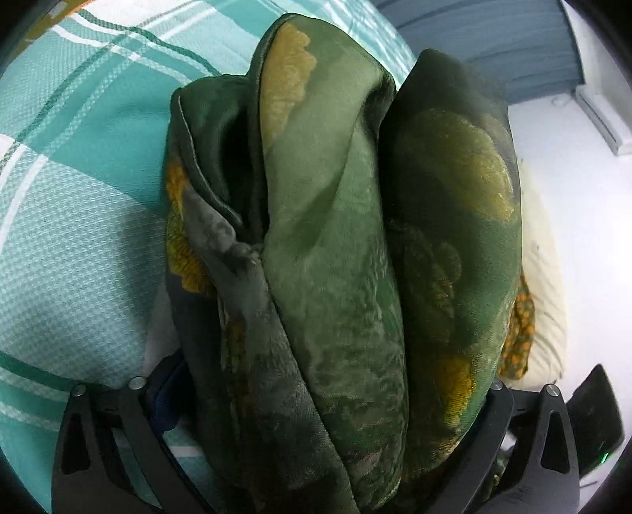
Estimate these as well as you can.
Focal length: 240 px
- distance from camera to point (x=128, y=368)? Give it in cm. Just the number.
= 5.6
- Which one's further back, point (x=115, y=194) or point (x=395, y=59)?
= point (x=395, y=59)
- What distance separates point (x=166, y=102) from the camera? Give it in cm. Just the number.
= 7.6
